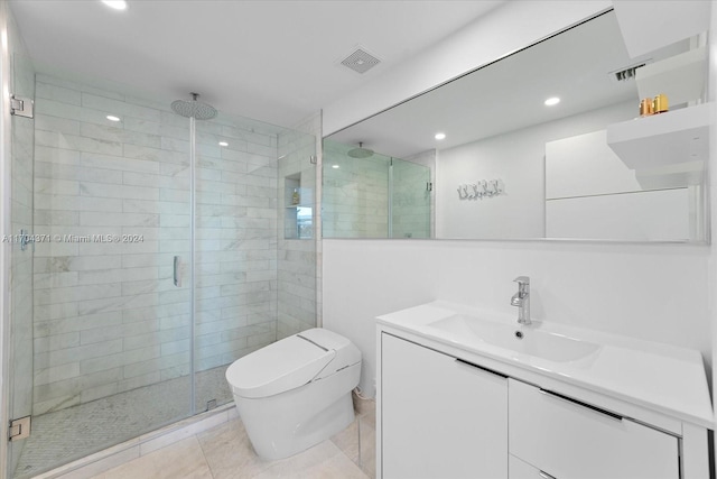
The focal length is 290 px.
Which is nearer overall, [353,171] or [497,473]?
[497,473]

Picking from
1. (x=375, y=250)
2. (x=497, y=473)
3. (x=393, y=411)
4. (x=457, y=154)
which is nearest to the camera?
(x=497, y=473)

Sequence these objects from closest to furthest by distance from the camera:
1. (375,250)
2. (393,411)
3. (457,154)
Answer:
(393,411) < (457,154) < (375,250)

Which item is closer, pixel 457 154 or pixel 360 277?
pixel 457 154

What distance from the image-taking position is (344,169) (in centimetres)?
226

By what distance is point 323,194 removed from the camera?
7.82 feet

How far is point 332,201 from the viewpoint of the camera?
2340 mm

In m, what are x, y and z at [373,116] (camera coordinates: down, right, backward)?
(-0.83, 0.10, -1.95)

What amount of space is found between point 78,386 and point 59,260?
799 mm

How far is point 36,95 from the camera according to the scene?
60.5 inches

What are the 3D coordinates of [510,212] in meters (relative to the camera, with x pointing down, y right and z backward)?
(-0.12, 0.68, -1.31)

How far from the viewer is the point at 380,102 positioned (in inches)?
75.1

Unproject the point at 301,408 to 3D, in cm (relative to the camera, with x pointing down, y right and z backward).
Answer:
(95, -32, -162)

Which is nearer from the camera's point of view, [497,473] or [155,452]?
[497,473]

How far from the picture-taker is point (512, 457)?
33.5 inches

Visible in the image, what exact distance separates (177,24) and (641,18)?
1850 millimetres

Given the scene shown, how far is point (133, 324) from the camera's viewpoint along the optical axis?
199cm

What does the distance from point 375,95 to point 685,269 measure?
68.2 inches

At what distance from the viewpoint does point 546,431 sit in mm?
785

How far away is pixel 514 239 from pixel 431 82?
972 mm

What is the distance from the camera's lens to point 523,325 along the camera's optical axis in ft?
3.90

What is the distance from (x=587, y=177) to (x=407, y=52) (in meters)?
1.16

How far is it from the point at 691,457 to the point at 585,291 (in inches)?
22.7
